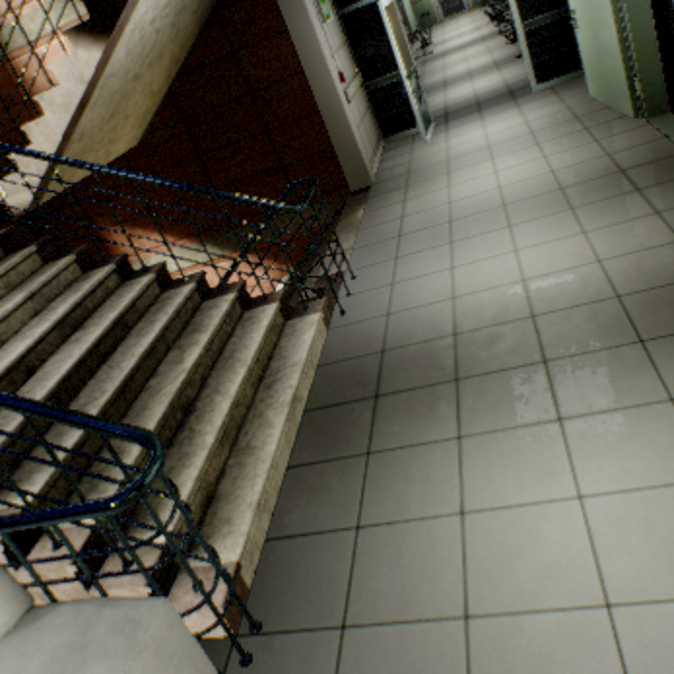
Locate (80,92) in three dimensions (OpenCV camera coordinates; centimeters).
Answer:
(-217, -207, 493)

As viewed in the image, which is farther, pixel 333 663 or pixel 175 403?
pixel 175 403

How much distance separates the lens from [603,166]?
18.4 ft

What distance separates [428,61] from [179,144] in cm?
973

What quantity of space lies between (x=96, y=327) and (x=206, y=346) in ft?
2.58

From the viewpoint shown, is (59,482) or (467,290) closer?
(59,482)

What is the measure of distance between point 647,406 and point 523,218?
2.61m

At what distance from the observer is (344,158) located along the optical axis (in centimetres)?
762

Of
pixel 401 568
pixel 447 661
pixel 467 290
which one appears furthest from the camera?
pixel 467 290

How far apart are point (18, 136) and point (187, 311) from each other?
17.8 feet

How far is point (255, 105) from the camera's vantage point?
7.44 metres

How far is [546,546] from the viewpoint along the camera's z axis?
2634 millimetres

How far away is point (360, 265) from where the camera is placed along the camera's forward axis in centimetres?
574

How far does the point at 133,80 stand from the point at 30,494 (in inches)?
180

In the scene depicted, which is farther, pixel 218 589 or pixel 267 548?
pixel 267 548

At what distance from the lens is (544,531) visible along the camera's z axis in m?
2.70

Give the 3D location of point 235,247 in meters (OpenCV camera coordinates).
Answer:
(-1.43, -1.28, 8.52)

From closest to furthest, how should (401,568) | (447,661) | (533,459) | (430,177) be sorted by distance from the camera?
(447,661) → (401,568) → (533,459) → (430,177)

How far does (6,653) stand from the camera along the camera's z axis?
2280mm

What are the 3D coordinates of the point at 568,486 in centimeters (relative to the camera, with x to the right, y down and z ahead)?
(99, 62, 284)

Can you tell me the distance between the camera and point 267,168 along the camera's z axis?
787 cm

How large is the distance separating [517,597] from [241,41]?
21.8ft

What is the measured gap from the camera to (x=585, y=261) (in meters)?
4.34
